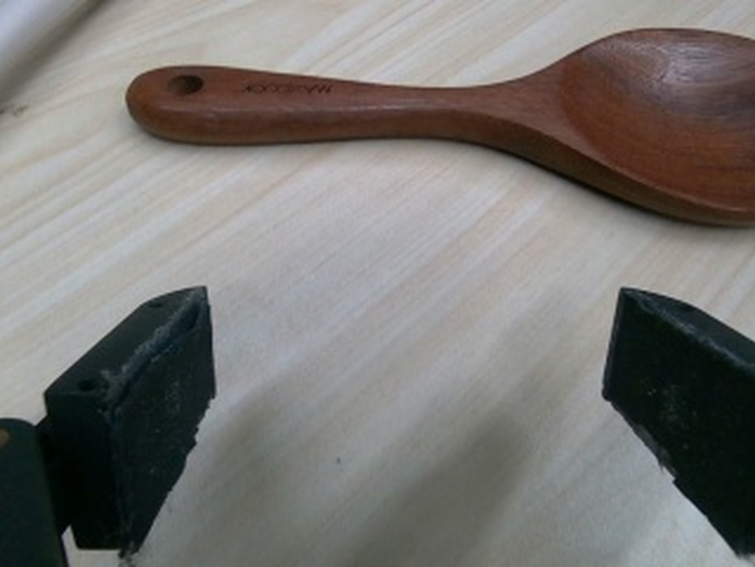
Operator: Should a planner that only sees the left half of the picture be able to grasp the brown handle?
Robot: Yes.
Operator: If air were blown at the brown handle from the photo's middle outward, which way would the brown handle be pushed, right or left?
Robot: Left.
